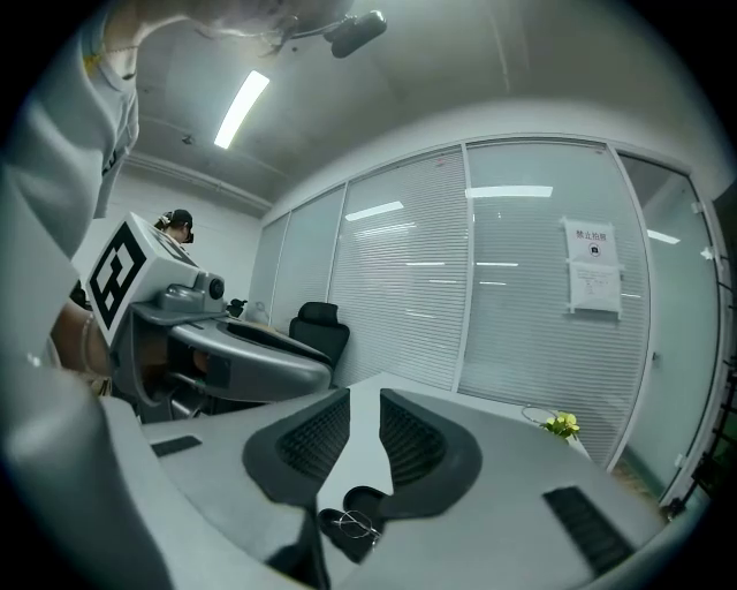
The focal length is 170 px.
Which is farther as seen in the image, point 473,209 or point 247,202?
point 247,202

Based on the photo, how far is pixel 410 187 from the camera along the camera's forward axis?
1097 millimetres

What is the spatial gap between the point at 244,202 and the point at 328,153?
155.3cm

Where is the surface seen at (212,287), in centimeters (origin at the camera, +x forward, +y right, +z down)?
(11.9, -13.6, -1.1)

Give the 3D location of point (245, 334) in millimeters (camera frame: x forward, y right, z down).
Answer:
(129, -106, 30)

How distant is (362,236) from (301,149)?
2.135m

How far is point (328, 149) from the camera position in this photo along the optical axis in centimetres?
174.8

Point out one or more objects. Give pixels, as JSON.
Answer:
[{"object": "glasses", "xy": [355, 524]}]

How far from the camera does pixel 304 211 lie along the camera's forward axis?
5.977 ft

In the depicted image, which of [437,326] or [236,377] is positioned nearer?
[236,377]

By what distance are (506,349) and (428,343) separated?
40.1 cm

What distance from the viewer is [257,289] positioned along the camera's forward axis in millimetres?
2279

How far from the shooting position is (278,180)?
2481 mm

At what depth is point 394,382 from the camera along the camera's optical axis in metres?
0.898

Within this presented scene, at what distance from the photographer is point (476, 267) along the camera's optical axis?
2.717 feet

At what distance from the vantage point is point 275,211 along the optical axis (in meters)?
2.297

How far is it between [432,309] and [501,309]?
36.1cm

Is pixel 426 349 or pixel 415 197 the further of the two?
pixel 415 197
